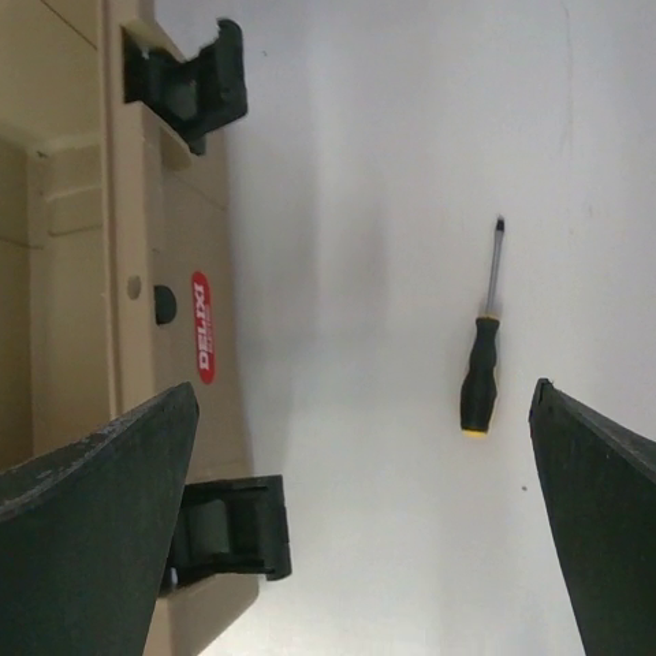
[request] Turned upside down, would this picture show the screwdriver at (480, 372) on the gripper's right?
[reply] no
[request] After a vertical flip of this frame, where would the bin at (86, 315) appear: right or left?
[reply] left
